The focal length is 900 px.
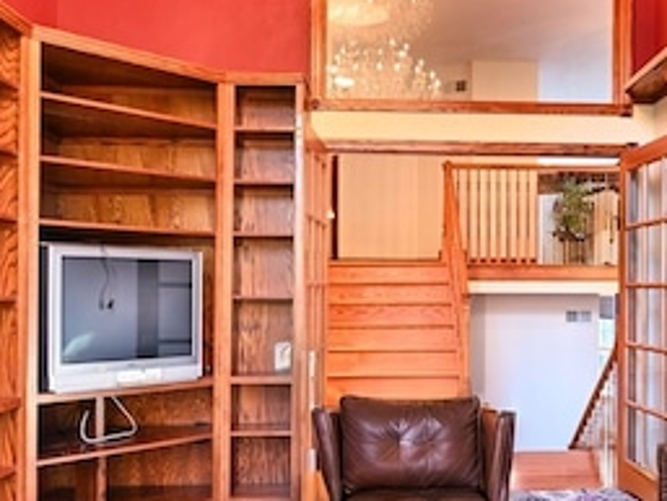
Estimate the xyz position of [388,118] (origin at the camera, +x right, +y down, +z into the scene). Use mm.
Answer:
(412, -938, 6595)

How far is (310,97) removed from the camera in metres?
6.51

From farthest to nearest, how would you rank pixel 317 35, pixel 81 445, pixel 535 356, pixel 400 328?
pixel 535 356 > pixel 400 328 > pixel 317 35 > pixel 81 445

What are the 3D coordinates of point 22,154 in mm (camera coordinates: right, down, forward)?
(-1564, -469, 4879)

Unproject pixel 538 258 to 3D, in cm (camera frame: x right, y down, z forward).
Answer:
(233, 9, 999)

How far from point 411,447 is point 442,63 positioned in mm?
5391

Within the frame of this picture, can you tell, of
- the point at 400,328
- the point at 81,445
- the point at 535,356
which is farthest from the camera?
the point at 535,356

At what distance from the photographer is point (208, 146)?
6.03 metres

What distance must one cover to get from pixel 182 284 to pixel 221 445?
40.3 inches

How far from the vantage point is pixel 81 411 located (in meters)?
5.63

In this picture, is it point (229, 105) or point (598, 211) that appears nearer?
point (229, 105)

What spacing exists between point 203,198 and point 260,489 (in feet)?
6.34

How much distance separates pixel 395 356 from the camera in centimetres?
800

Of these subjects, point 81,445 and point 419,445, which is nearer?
point 419,445

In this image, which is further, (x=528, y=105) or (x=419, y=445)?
(x=528, y=105)

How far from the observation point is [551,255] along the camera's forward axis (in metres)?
10.3

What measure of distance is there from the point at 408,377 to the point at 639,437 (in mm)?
2257

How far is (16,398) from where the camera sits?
15.6ft

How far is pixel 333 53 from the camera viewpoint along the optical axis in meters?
6.79

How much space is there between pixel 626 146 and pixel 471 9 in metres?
2.25

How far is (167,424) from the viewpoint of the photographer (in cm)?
591

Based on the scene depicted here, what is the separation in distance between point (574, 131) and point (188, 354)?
3221mm

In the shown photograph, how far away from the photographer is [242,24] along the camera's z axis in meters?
6.70
